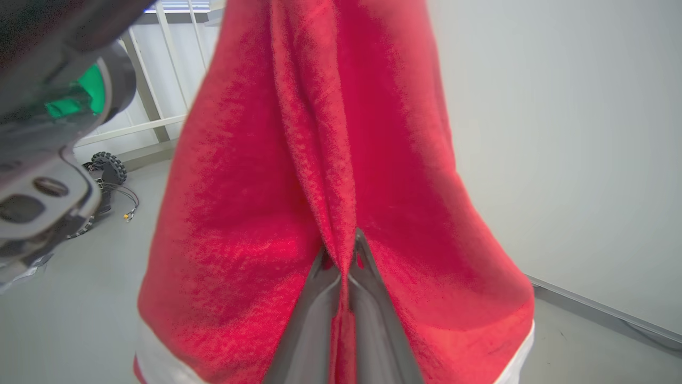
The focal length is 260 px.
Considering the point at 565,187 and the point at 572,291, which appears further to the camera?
the point at 572,291

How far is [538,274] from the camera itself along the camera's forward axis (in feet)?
2.174

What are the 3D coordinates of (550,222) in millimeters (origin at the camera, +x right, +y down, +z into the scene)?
(488, 19, 599)

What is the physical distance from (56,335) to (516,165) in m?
1.053

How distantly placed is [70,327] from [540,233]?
106.5cm

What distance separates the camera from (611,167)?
0.486m

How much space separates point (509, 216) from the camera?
657 millimetres

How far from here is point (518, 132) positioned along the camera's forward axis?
570mm

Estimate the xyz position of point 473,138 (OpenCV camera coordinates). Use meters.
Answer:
(0.327, -0.188, 0.639)

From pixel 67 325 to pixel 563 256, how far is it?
3.650 ft

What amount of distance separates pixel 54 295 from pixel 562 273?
1212mm

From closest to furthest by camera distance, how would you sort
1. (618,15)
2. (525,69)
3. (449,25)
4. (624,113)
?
(618,15) < (624,113) < (525,69) < (449,25)

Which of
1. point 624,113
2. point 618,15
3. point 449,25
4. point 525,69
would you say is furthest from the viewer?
point 449,25

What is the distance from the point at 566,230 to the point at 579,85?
12.10 inches

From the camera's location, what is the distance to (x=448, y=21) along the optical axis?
0.571 meters

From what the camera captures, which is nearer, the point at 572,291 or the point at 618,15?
the point at 618,15

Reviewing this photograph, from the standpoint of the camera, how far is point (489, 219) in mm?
689

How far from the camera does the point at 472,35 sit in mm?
553

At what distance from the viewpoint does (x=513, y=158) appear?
597 mm

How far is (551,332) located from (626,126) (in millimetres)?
421

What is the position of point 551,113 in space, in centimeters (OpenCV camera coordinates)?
(42.7, -20.6, 51.7)

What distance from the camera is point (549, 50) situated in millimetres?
478

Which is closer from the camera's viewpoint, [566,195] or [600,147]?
[600,147]
